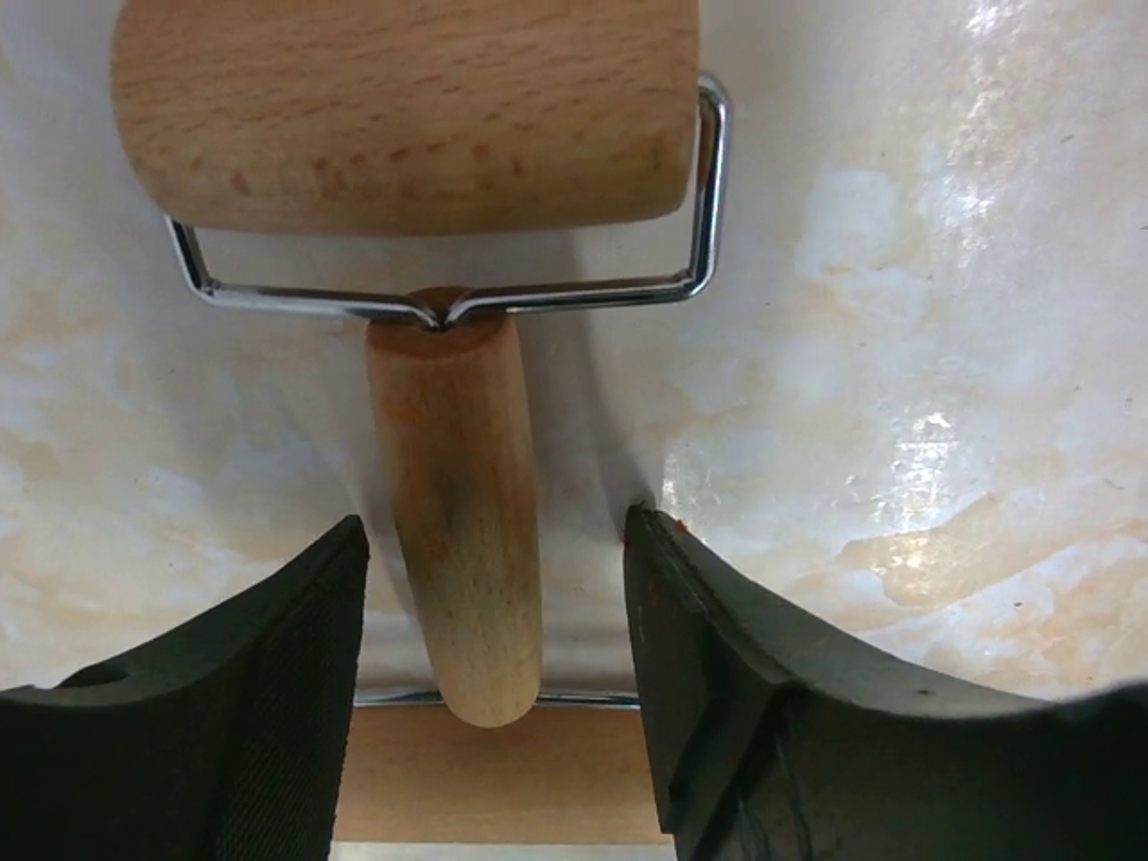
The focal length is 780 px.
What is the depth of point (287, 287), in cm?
12.1
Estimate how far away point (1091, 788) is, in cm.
3.7
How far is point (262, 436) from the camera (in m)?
0.141
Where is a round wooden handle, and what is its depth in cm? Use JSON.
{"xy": [447, 375], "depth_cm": 10.5}
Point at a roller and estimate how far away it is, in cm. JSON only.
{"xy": [368, 117], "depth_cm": 7.7}
